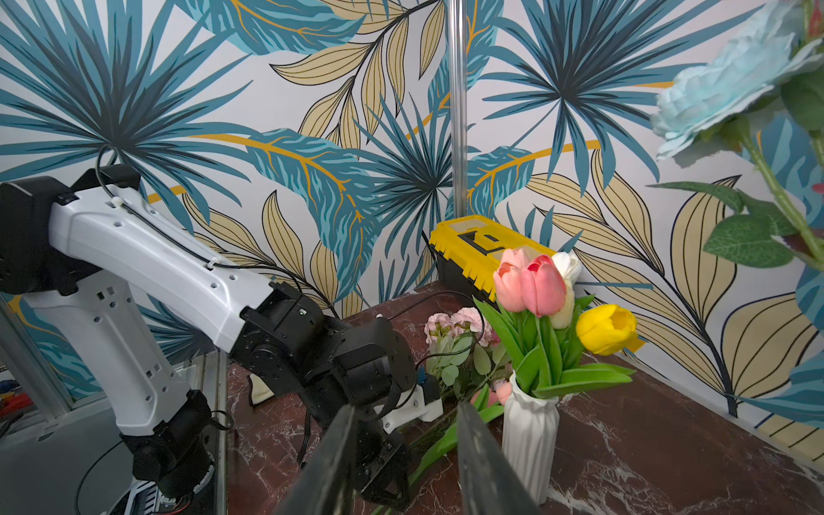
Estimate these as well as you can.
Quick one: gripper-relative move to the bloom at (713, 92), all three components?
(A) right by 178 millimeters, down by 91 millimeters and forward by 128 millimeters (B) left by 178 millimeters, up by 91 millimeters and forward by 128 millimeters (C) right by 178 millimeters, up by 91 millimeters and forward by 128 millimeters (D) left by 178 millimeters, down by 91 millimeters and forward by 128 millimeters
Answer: C
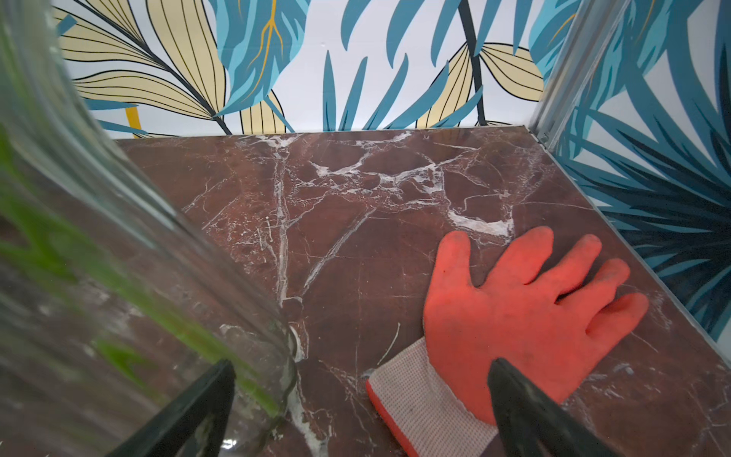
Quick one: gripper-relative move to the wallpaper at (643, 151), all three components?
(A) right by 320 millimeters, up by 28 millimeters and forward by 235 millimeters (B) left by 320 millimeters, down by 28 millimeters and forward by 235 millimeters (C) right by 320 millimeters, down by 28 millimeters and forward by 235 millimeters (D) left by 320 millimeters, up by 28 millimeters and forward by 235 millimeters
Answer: A
